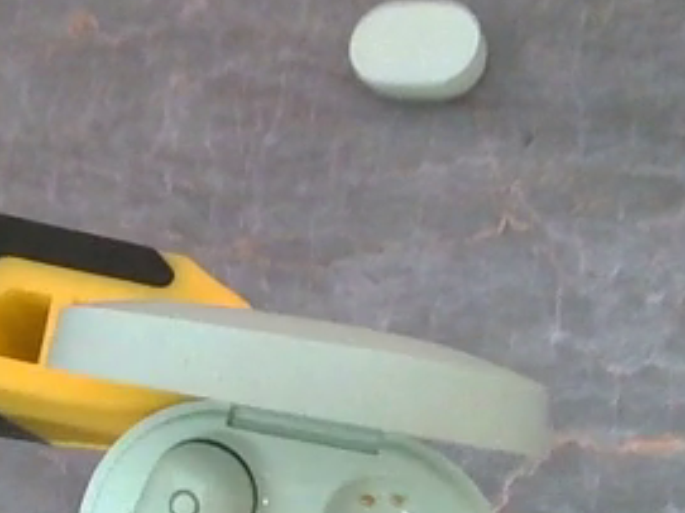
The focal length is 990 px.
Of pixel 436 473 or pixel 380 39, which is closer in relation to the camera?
pixel 436 473

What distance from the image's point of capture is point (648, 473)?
1.301ft

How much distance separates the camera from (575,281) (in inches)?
16.68

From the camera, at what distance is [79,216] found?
0.520 meters

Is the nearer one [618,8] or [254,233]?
[618,8]

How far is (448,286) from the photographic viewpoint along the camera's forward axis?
17.36 inches

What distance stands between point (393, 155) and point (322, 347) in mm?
369

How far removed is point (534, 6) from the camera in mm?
460

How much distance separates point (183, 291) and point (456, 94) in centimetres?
32.9

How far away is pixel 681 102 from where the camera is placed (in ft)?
1.403

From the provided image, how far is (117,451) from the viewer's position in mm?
138

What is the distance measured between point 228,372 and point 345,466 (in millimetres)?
35

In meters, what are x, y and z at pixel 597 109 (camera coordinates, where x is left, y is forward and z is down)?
(-0.105, 0.438, -0.062)

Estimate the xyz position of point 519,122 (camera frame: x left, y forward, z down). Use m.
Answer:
(-0.075, 0.449, -0.058)

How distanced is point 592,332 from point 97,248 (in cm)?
30.6

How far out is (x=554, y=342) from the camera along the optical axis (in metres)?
0.420

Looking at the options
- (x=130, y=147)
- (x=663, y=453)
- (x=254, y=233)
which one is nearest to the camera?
(x=663, y=453)

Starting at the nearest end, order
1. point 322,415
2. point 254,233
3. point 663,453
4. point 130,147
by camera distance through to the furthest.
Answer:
point 322,415, point 663,453, point 254,233, point 130,147

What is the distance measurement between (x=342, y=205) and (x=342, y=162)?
0.070ft

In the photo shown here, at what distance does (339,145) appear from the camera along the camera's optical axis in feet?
1.562

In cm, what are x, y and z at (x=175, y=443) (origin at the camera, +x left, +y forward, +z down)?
(2.3, 13.6, 2.6)

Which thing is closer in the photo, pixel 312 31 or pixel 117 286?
pixel 117 286

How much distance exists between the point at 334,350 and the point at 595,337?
331 mm
